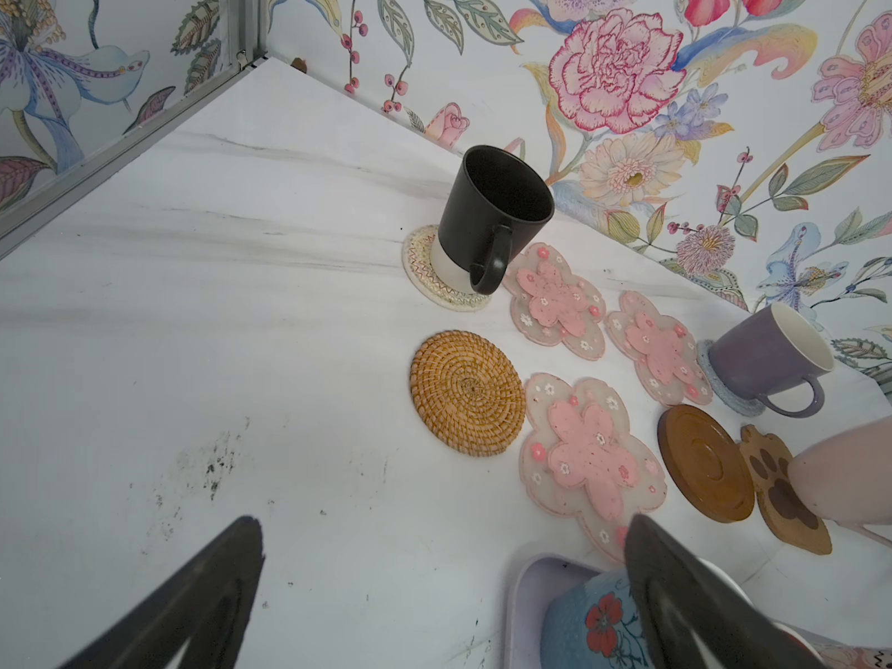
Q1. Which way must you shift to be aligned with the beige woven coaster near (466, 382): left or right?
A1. Right, that's it.

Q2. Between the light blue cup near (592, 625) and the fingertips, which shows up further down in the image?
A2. The light blue cup near (592, 625) is further down in the image.

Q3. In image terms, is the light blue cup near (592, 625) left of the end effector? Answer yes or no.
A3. No

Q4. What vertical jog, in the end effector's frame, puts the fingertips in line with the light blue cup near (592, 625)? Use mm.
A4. Shift 129mm down.

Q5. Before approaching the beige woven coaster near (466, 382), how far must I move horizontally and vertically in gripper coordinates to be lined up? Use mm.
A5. Shift 22mm right and 97mm down.

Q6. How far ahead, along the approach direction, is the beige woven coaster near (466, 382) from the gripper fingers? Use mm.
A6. Around 206mm to go.

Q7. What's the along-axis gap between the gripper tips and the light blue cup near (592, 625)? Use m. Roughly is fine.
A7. It's 0.05m.

